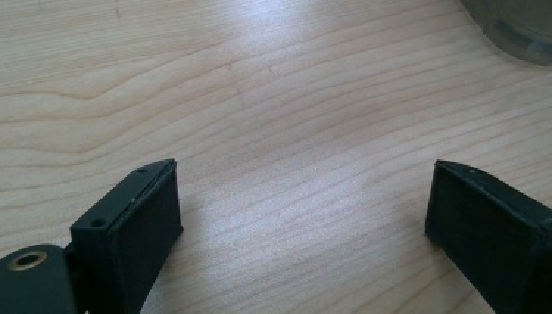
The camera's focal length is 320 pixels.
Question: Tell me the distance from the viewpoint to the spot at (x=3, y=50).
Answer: 13.8 centimeters

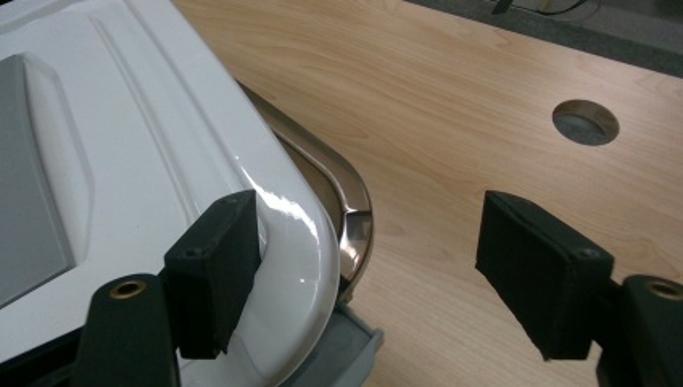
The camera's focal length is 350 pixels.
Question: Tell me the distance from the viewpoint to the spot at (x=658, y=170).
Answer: 25.8 centimeters

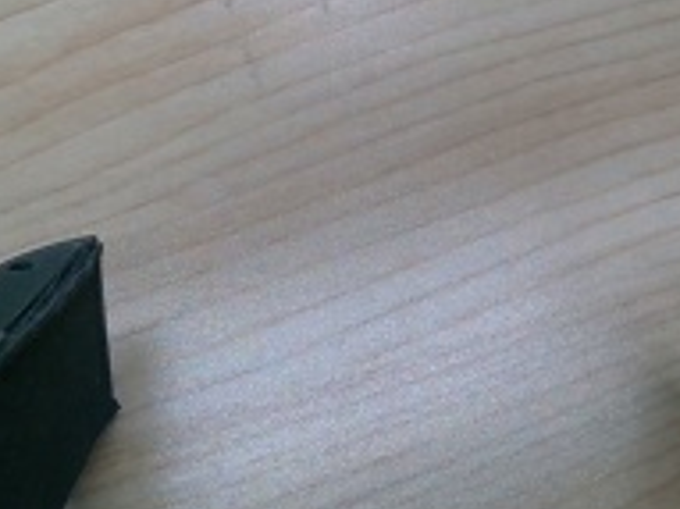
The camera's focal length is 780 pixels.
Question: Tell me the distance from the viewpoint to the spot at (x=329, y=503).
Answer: 9.6 centimeters

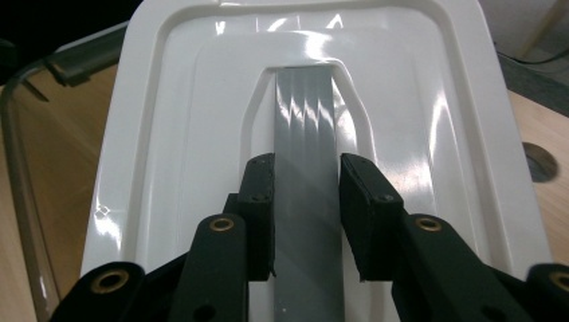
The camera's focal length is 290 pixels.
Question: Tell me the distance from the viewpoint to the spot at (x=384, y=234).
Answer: 7.5 centimeters

